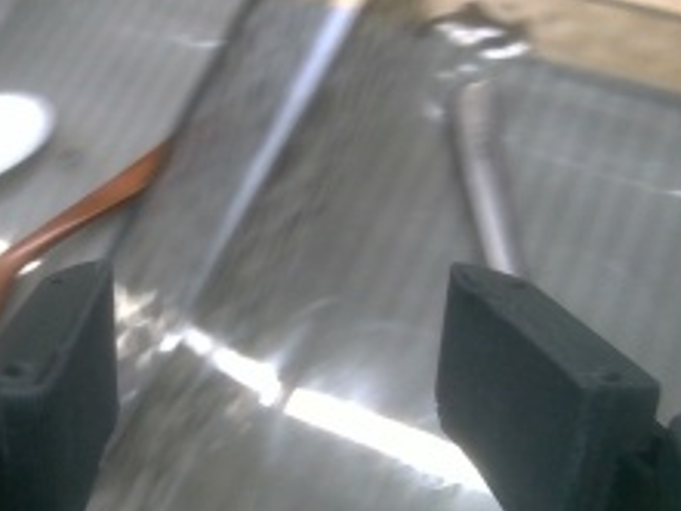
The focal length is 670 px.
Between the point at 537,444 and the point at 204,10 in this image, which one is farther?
the point at 204,10

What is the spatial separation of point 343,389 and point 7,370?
17.9 centimetres

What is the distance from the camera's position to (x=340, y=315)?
0.816ft

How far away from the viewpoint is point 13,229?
259mm

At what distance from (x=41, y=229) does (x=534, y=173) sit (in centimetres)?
19.3

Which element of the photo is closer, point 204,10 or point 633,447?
point 633,447

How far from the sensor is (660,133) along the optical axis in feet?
0.940

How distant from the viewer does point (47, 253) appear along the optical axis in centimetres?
25.3

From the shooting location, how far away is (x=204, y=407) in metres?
0.216

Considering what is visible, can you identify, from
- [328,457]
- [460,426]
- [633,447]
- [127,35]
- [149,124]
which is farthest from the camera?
[127,35]

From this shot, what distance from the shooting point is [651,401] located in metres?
0.074

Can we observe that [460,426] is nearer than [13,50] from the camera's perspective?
Yes

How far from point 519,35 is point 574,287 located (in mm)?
116

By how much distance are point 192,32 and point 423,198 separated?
5.24 inches

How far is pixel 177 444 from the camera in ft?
0.664

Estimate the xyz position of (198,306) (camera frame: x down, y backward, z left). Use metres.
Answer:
(0.013, -0.172, 0.037)

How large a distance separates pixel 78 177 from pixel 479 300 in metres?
0.222

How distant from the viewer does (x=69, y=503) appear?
70mm

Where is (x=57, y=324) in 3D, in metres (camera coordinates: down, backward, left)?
(0.008, -0.076, 0.034)

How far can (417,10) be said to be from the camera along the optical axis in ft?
0.984

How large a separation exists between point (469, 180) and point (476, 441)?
0.632 ft

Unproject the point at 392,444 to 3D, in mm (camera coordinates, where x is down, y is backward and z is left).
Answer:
(64, -230, -17)

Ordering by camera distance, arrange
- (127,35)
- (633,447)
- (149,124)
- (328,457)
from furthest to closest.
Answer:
(127,35)
(149,124)
(328,457)
(633,447)
